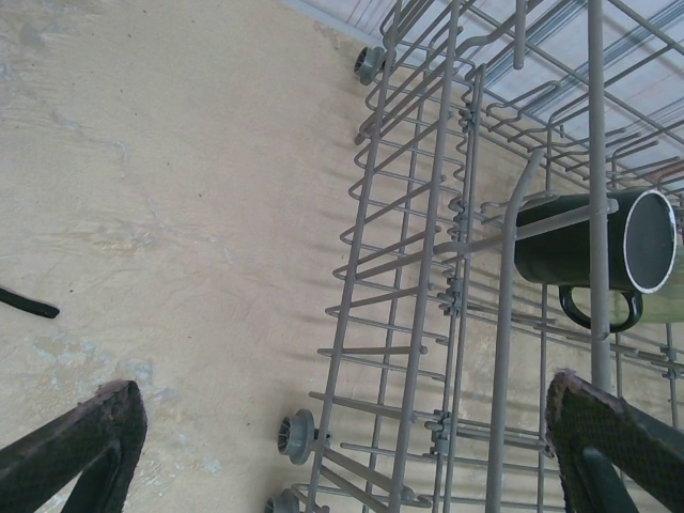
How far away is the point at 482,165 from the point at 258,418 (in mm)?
346

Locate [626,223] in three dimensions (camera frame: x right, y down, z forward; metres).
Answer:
(0.208, -0.022, 0.297)

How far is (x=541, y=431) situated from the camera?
40.3cm

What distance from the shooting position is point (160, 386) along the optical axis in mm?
280

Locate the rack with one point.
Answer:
(428,278)

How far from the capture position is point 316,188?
0.366 meters

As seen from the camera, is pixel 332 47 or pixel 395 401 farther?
pixel 332 47

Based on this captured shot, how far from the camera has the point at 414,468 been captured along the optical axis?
34.3 centimetres

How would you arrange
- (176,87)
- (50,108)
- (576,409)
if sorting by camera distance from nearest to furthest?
(576,409) → (50,108) → (176,87)

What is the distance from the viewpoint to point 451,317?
0.384 metres

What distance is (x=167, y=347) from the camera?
0.287 meters

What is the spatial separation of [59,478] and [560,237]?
0.356m

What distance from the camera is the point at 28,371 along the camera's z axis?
252 mm

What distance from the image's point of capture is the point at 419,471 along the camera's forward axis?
345mm

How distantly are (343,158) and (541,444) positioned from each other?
0.327 m

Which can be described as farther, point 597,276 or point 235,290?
point 235,290

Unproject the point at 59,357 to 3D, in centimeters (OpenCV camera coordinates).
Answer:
(-17.6, 6.5, 26.0)

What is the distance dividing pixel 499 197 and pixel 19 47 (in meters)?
0.444
